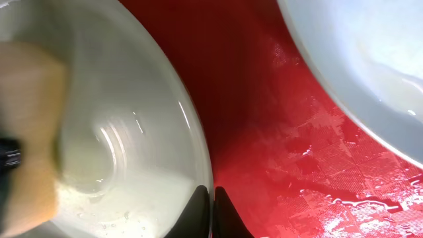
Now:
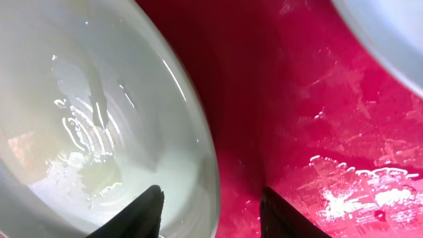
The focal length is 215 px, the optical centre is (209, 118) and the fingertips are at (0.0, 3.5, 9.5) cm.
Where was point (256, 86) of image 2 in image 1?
[251, 125]
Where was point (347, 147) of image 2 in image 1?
[332, 181]
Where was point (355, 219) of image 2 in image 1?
out of view
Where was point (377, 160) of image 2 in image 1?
[359, 194]
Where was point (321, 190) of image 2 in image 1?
[311, 219]
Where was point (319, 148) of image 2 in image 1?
[308, 181]
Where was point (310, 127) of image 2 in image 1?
[299, 162]
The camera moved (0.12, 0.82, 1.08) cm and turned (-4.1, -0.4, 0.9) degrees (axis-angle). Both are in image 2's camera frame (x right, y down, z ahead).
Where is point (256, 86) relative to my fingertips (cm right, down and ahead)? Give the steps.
Same point in image 1: (251, 125)
Lens distortion: small
With the camera's turn undone = (251, 125) rotated by (4.1, 0.4, -0.9) degrees = (253, 109)
Parallax in y = 109 − 86 = 23 px
Pixels from centre = 109 − 118 = -9 px
Depth = (focal length × move down − pixels from centre × move ahead) / parallax = (215 × 0.82 − (-9) × 1.08) / 23 = (176.3 − (-9.72)) / 23 = 186.02 / 23 = 8.1 cm
Right of the camera = (x − centre x) × depth / focal length = (256 − 209) × 8.1 / 215 = 1.8 cm
Down from the camera = (y − centre y) × depth / focal length = (86 − 118) × 8.1 / 215 = -1.2 cm
Offset = (right, down, depth) − fingertips = (1.8, -1.2, 8.1) − (0.0, 3.5, 9.5) = (1.8, -4.7, -1.4) cm
Between the fingers? no
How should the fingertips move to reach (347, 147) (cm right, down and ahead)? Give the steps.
Same point in image 1: (332, 181)
Lens distortion: small
With the camera's turn undone = (332, 181) rotated by (4.1, 0.4, -0.9) degrees = (333, 163)
Parallax in y = 163 − 147 = 16 px
Pixels from centre = 163 − 118 = 45 px
Depth = (focal length × move down − pixels from centre × move ahead) / parallax = (215 × 0.82 − 45 × 1.08) / 16 = (176.3 − 48.6) / 16 = 127.7 / 16 = 8.0 cm
Right of the camera = (x − centre x) × depth / focal length = (347 − 209) × 8.0 / 215 = 5.1 cm
Down from the camera = (y − centre y) × depth / focal length = (147 − 118) × 8.0 / 215 = 1.1 cm
Offset = (right, down, depth) − fingertips = (5.1, 1.1, 8.0) − (0.0, 3.5, 9.5) = (5.1, -2.4, -1.5) cm
Between the fingers? no
